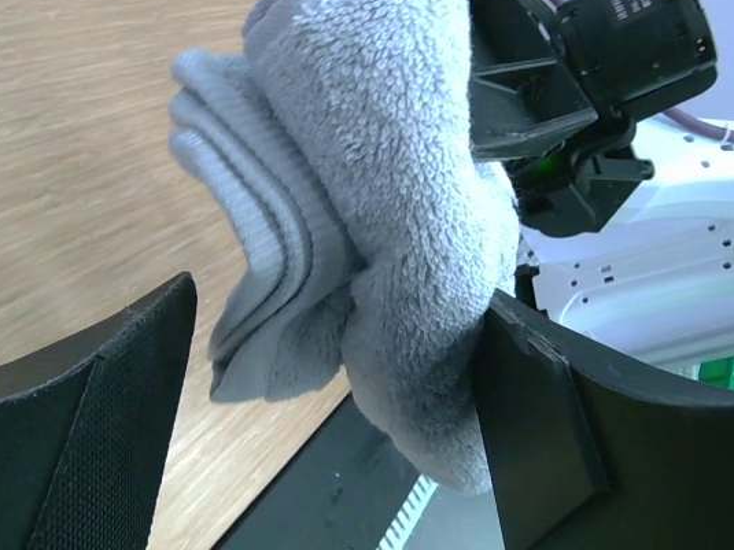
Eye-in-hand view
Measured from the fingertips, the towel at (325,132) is 5.8 centimeters away.
